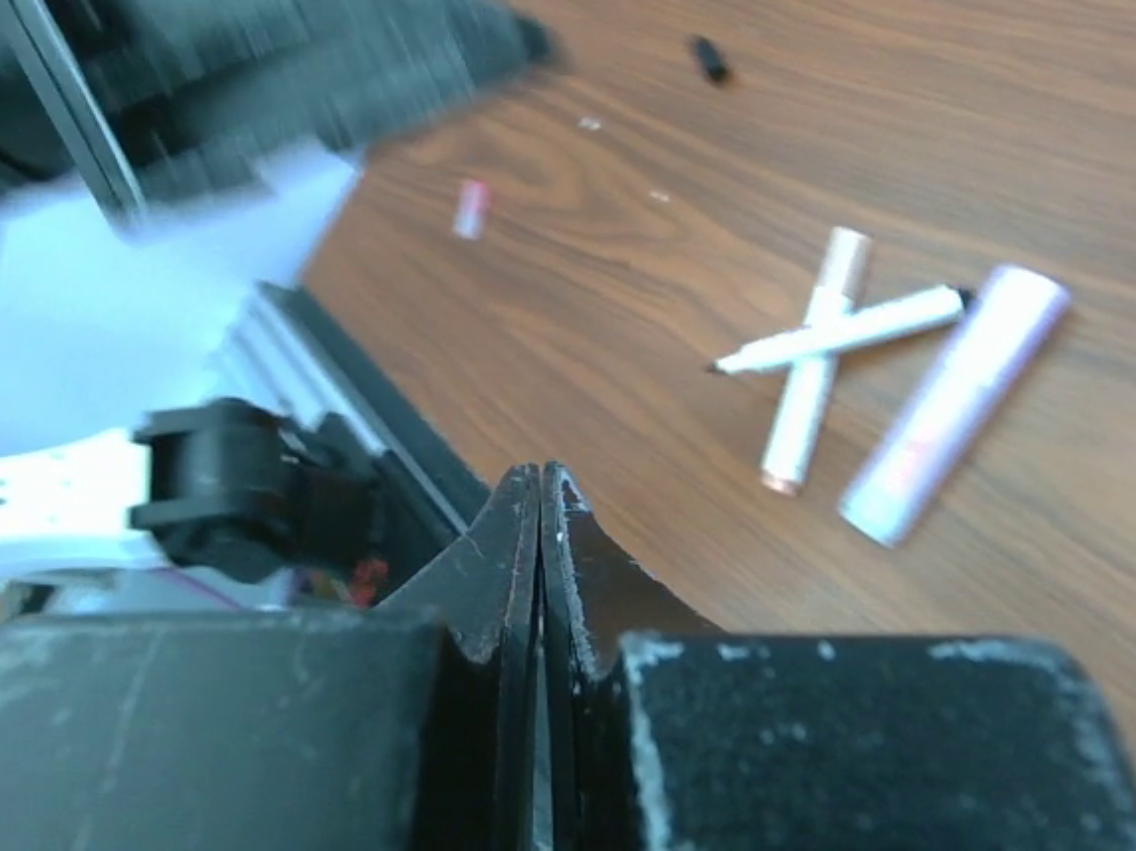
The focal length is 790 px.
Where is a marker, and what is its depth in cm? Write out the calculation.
Pixel: (940, 307)
Edges: (709, 370), (972, 297)
Size in pixels = sqrt((972 - 709)^2 + (370 - 297)^2) = 273 px
Real size ≈ 11.9 cm
Depth = focal length * real size / size in pixels = 790 * 11.9 / 273 = 34.4 cm
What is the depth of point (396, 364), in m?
0.552
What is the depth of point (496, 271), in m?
0.512
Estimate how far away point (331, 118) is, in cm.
15.4
